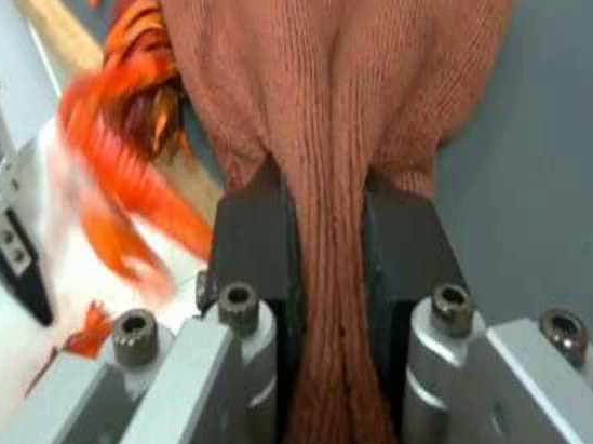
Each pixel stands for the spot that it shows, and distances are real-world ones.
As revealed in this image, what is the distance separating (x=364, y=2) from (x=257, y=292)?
76 mm

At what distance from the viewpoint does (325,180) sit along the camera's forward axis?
118mm

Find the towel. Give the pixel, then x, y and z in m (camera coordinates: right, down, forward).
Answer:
(335, 24), at (0.010, -0.039, 0.135)

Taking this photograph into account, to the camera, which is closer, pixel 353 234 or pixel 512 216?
pixel 353 234

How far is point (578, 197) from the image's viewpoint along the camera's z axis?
15.2 cm

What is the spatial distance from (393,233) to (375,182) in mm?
15

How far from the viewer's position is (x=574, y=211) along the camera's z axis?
0.151m

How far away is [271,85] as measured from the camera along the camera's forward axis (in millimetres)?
125

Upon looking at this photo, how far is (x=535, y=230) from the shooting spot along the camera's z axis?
0.496ft

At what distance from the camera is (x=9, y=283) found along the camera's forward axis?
282 millimetres

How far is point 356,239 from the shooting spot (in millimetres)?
115

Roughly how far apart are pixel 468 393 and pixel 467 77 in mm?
81

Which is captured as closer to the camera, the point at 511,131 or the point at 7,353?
the point at 511,131

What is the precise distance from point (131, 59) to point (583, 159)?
5.25 inches

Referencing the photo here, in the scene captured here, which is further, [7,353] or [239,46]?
[7,353]

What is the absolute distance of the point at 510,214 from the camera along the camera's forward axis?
0.155 m

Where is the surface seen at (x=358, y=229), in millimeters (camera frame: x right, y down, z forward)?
(13, 1, 116)

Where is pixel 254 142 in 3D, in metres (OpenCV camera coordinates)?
(-0.011, -0.015, 0.133)
